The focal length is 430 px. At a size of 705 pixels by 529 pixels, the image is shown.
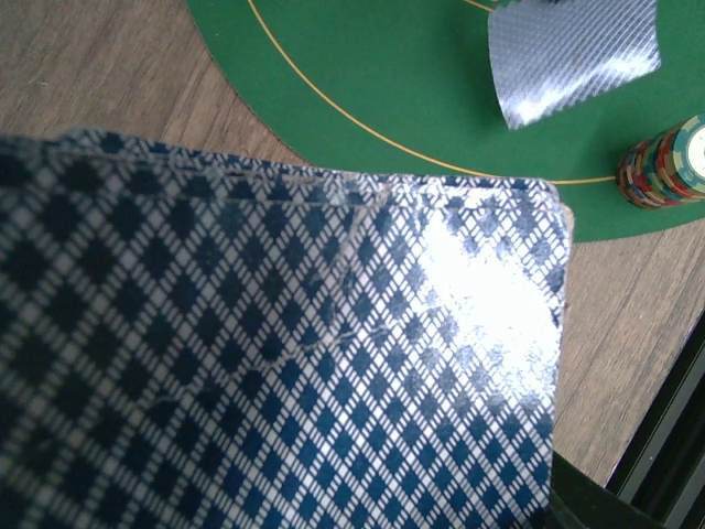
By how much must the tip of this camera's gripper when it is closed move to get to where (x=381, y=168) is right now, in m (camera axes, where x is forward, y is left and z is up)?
(0.163, -0.014, 0.094)

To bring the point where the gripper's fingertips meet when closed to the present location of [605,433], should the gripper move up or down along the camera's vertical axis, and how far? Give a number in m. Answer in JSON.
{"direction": "down", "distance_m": 0.063}

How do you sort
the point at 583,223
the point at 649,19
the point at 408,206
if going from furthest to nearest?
1. the point at 583,223
2. the point at 649,19
3. the point at 408,206

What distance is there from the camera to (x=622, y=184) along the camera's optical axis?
0.803ft

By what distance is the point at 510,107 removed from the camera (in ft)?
0.73

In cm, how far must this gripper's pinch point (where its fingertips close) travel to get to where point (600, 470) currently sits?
22.9

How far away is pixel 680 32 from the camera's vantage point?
247 mm

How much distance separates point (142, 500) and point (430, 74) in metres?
0.26

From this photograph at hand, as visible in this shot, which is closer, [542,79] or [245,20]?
[542,79]

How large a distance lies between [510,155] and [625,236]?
3.20 inches

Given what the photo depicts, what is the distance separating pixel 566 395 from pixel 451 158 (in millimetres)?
156

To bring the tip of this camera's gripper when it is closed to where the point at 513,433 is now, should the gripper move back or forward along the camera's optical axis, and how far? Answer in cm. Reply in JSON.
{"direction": "back", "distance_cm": 4.4}

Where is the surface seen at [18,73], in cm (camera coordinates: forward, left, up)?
(27.3, 21.7, 12.5)

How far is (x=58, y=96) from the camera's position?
0.892 feet

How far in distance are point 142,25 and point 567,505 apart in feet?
1.06

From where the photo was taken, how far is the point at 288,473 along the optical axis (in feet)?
0.14

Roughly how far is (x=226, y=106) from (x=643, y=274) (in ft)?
0.89

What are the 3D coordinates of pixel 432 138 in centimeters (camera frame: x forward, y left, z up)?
(25.6, -4.5, 7.7)

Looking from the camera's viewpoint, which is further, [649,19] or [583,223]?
[583,223]

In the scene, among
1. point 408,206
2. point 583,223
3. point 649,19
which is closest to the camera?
point 408,206

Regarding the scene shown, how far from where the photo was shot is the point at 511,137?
253mm

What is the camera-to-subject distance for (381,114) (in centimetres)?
25.8

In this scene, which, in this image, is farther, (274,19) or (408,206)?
(274,19)

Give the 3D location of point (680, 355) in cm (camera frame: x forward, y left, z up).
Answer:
(25.6, -19.4, -5.2)

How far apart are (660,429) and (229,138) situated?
1.038ft

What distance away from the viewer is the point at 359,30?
25.8cm

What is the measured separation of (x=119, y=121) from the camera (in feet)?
0.88
